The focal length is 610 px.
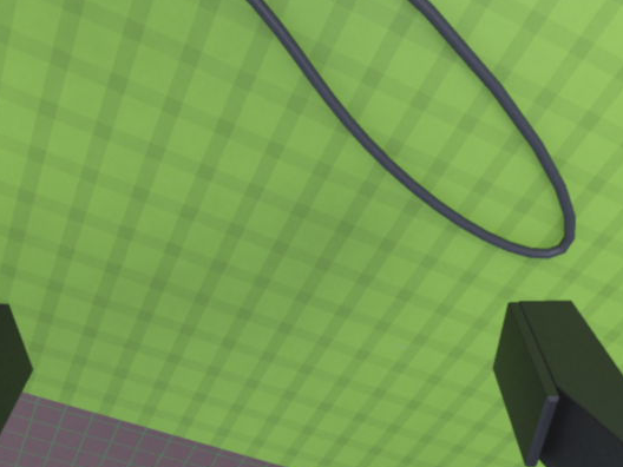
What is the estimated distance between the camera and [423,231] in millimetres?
245

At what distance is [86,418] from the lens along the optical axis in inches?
47.51

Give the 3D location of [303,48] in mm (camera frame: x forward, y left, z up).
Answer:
(205, 3, 62)

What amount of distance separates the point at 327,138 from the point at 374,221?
0.134 ft

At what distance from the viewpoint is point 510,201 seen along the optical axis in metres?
0.238

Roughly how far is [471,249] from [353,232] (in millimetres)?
50

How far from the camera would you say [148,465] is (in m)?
1.290

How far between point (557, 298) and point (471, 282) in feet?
0.133

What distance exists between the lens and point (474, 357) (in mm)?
285

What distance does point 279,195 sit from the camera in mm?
236

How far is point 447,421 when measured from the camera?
30.9cm

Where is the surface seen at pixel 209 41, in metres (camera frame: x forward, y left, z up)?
(0.203, 0.034, 0.064)

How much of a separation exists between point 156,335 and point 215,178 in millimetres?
87

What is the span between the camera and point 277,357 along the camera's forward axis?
28.4 centimetres

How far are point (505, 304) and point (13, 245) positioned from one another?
8.27 inches

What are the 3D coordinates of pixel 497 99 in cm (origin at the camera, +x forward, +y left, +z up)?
(21.2, -6.5, 4.7)

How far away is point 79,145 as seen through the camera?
224 mm
